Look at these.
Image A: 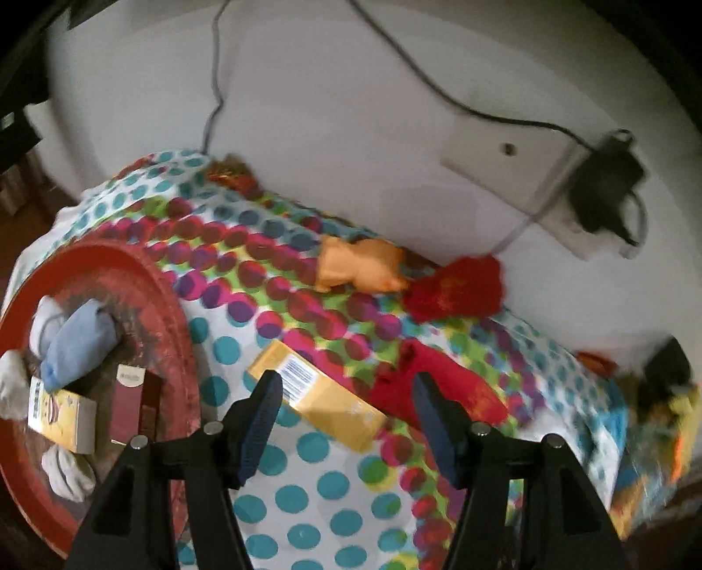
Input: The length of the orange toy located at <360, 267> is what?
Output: roughly 7.5 cm
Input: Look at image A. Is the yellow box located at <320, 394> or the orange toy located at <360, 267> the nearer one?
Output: the yellow box
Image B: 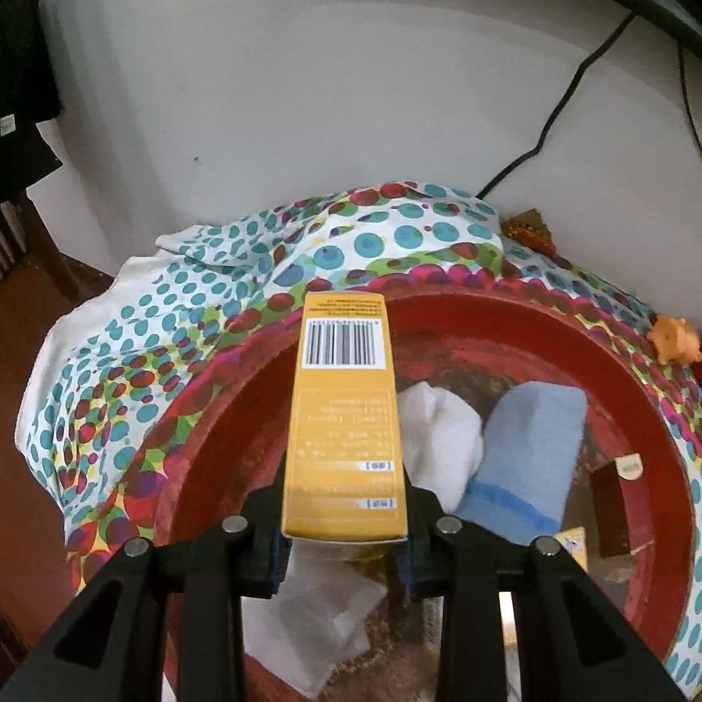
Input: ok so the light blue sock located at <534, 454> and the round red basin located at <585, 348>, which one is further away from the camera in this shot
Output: the round red basin
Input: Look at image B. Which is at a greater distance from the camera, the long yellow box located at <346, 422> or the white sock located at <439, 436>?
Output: the white sock
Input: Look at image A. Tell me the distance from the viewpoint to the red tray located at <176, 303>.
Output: roughly 17.9 cm
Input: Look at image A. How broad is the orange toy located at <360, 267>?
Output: roughly 4.6 cm
